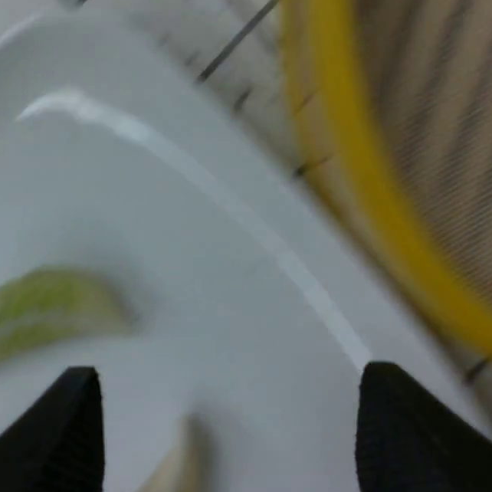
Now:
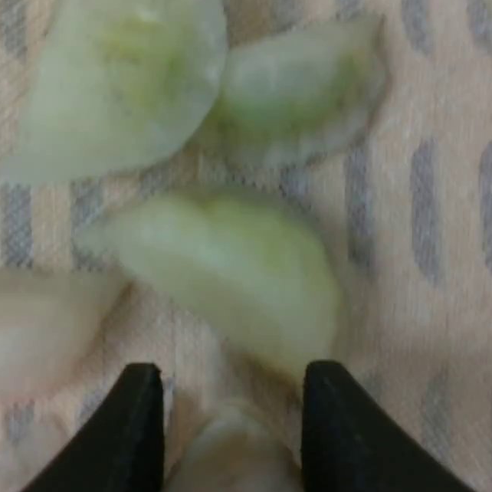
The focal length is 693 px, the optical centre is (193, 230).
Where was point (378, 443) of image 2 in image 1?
on the gripper
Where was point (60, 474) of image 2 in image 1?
on the gripper
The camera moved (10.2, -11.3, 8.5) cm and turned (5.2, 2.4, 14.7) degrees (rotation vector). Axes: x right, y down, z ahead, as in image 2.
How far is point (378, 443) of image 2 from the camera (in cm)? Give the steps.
Same point in image 1: it moves with the camera, so can't triangulate
Depth by eye ≈ 8.2 cm
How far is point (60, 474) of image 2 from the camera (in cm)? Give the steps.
Same point in image 1: it moves with the camera, so can't triangulate
Depth by eye ≈ 7.7 cm
